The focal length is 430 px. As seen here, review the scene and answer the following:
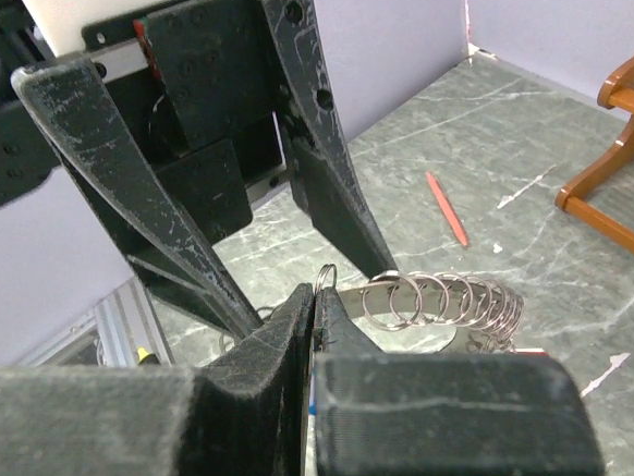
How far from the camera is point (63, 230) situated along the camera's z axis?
623 mm

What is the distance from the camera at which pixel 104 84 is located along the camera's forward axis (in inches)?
4.90

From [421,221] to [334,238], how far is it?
0.43m

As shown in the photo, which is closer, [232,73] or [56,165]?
[232,73]

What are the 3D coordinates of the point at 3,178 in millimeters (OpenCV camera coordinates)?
(-151, -29, 210)

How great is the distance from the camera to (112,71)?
0.13 m

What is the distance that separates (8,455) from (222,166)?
0.14 meters

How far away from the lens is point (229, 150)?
0.546 feet

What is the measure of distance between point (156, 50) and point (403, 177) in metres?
0.56

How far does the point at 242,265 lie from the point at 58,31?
1.806ft

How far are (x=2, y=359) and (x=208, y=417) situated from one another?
0.85 m

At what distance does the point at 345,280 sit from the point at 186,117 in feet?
1.50

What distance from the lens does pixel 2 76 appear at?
214mm

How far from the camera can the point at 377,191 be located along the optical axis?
0.66 meters

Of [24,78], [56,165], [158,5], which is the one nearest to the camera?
[24,78]

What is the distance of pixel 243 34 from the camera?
15.0cm

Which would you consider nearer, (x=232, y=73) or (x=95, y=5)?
(x=95, y=5)

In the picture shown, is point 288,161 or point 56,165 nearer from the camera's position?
point 288,161

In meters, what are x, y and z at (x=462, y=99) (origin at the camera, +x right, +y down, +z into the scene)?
(0.245, -0.233, 0.712)

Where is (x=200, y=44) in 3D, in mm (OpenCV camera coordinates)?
(-38, -64, 143)

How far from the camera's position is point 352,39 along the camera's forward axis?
2.212 ft

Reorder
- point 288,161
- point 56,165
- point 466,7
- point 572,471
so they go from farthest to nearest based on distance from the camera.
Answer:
point 466,7 → point 56,165 → point 288,161 → point 572,471

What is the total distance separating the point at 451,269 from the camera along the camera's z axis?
0.54 m
